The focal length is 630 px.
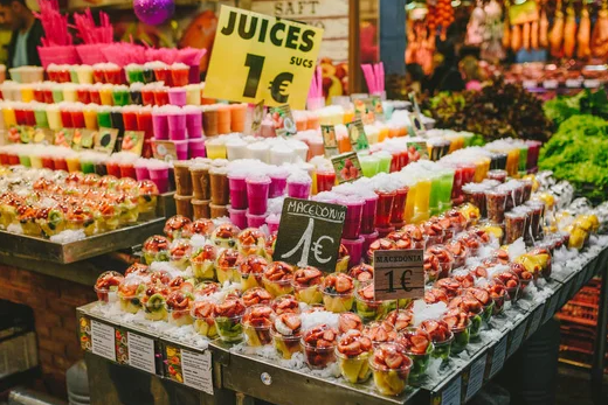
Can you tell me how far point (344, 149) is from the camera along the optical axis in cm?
374

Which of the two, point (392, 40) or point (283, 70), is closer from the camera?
point (283, 70)

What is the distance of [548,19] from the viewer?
10001 millimetres

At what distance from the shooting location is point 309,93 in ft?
14.5

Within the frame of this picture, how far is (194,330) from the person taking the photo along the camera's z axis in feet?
7.38

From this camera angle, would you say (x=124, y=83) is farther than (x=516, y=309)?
Yes

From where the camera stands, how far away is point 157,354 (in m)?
2.24

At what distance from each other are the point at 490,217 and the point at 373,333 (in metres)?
1.47

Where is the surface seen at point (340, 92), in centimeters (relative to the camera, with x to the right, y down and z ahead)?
(32, -96, 553)

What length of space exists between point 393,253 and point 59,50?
3.51 meters

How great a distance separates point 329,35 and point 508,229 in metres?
3.28

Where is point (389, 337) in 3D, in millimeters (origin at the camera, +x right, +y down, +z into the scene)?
(260, 410, 1909)

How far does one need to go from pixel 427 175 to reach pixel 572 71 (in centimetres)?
801

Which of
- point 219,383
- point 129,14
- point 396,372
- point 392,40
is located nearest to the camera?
point 396,372

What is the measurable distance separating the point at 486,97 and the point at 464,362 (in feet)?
11.4

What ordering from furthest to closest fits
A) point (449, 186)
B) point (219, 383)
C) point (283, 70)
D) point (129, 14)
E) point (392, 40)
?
point (129, 14) > point (392, 40) > point (283, 70) > point (449, 186) > point (219, 383)

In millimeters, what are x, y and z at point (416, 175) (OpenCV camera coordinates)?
(555, -132, 3116)

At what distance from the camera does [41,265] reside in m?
3.57

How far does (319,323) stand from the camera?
2.02m

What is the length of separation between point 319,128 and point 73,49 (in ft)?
6.37

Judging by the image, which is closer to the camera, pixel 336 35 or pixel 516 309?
pixel 516 309

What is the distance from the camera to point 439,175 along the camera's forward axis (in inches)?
124

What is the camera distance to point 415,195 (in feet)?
10.1
